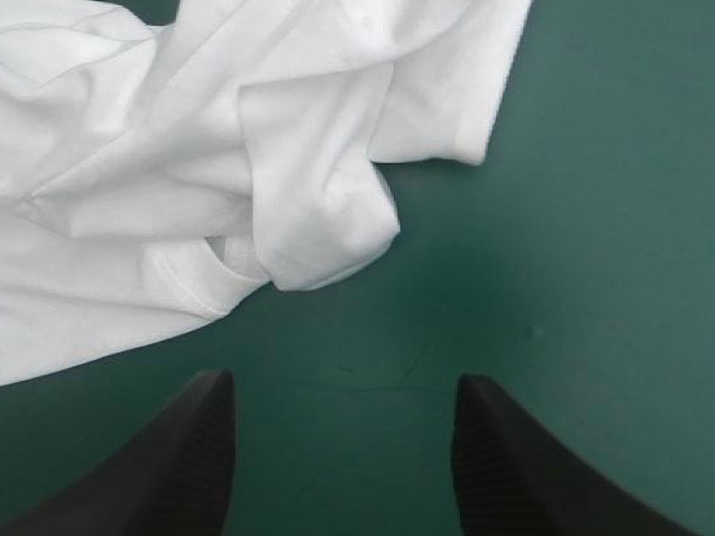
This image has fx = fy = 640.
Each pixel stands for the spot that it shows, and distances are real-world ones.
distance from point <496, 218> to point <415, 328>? My estimate is 2 inches.
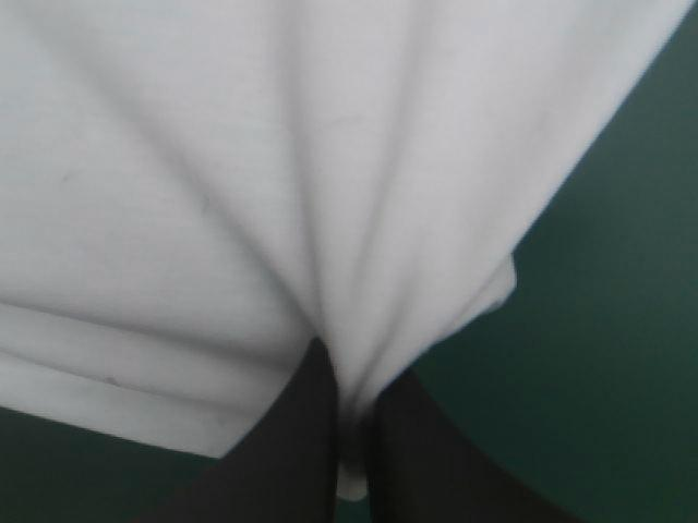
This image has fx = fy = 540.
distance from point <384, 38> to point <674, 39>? My estimate is 3 inches.
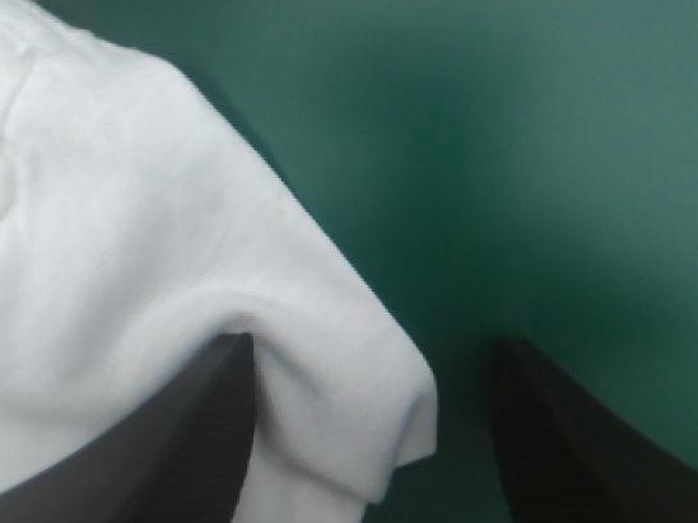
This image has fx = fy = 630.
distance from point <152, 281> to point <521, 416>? My estimate is 3 inches.
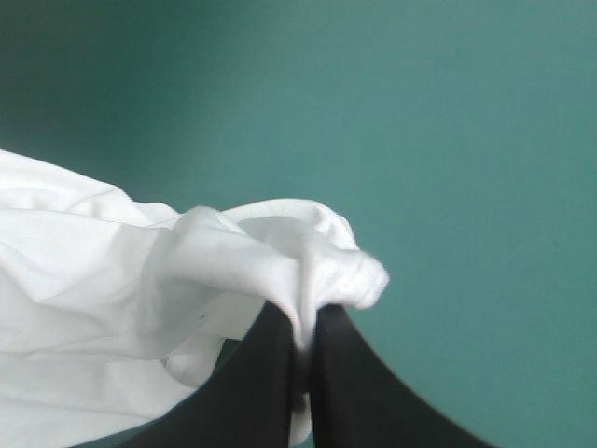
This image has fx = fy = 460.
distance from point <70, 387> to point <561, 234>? My estimate is 13 inches.
